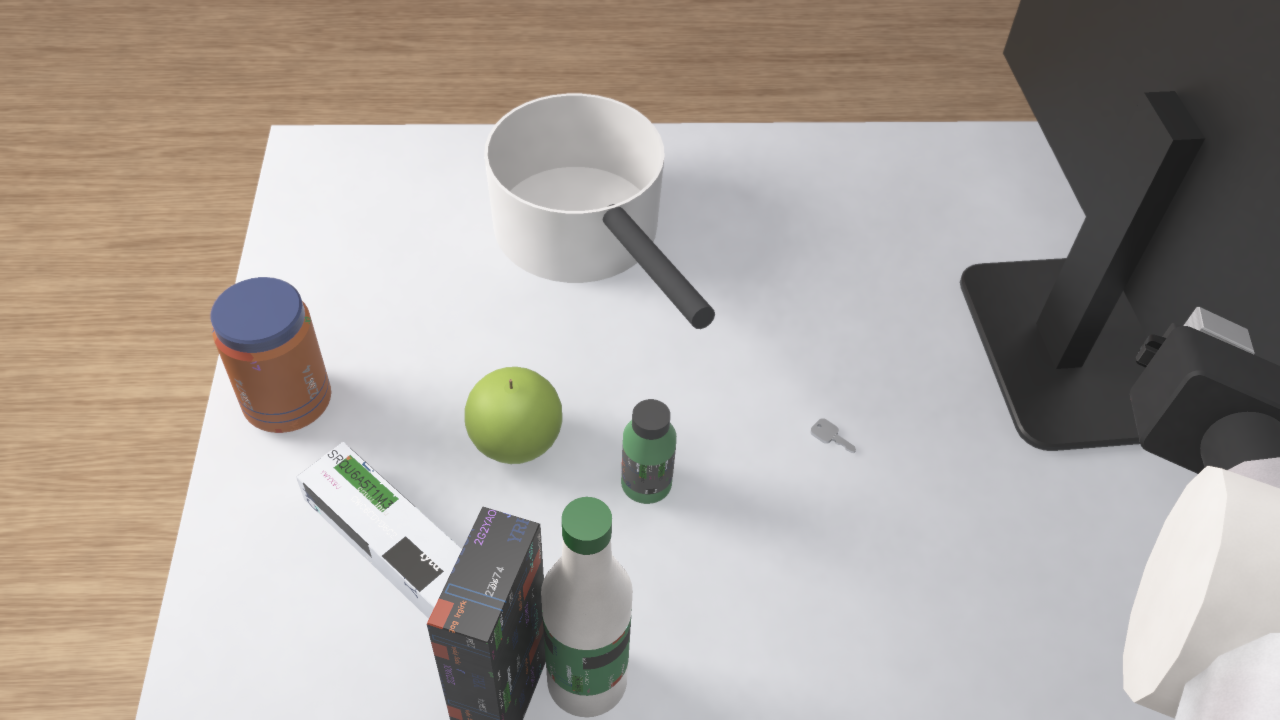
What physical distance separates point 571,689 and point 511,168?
1.843ft

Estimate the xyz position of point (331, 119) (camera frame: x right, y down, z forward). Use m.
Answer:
(-0.638, -0.497, 2.375)

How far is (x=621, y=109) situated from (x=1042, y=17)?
0.409 meters

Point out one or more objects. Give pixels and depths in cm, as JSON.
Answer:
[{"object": "pot", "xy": [583, 175], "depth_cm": 119.8}, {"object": "box", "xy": [491, 621], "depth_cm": 67.5}]

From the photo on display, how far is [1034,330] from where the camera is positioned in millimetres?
1078

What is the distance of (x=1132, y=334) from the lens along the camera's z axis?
42.47 inches

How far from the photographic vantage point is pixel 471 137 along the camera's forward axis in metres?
1.236

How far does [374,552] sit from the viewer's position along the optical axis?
2.892 feet

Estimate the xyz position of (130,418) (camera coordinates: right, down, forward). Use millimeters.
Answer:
(-838, 96, 1890)

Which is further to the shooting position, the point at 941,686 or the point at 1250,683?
the point at 941,686

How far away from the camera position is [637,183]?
1.185 meters

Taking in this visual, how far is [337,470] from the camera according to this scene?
0.923 meters

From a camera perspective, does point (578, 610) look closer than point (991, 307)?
Yes

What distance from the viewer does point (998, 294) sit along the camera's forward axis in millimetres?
1105

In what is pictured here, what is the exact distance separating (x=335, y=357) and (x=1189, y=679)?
0.789m

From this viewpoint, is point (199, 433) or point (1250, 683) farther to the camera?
point (199, 433)

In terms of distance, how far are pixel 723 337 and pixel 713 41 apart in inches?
65.75

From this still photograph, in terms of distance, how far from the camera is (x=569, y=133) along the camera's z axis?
1172 millimetres
